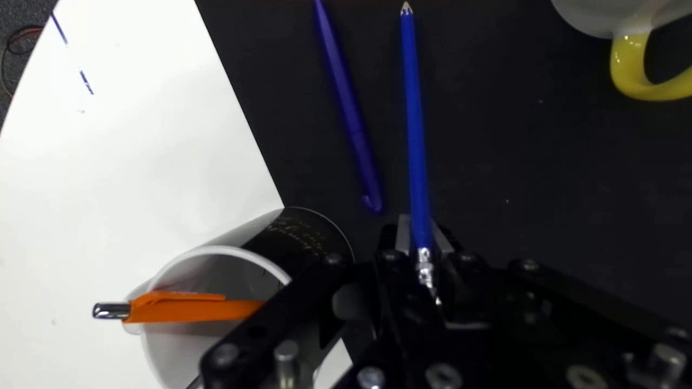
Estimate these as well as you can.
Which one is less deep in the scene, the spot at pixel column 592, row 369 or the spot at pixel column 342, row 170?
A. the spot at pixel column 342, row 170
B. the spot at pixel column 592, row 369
B.
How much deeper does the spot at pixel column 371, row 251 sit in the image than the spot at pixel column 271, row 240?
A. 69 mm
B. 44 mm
A.
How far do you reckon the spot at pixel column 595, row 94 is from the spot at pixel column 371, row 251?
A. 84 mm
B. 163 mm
B.
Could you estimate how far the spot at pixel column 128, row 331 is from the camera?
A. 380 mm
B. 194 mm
B.
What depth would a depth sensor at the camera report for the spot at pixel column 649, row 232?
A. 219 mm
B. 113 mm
A.
